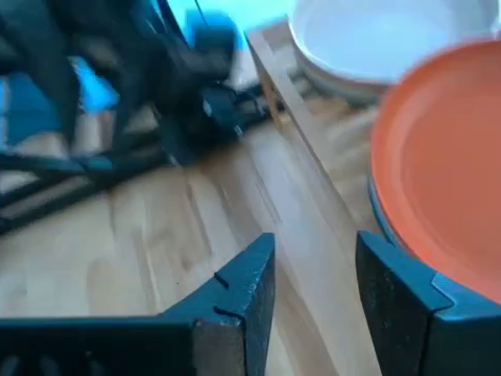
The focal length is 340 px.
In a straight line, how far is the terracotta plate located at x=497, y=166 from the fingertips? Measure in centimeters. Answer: It measures 17.6 centimeters.
